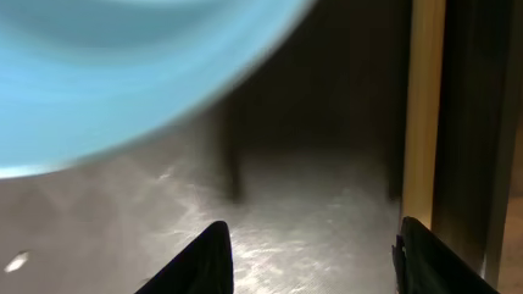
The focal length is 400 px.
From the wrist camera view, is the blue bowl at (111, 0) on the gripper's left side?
yes

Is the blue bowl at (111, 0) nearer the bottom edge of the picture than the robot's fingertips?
No.

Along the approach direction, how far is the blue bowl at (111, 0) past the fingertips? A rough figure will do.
The blue bowl at (111, 0) is 3 cm ahead.

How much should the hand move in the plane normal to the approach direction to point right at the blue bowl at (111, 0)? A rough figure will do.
The gripper should go 5 cm left and 5 cm up.

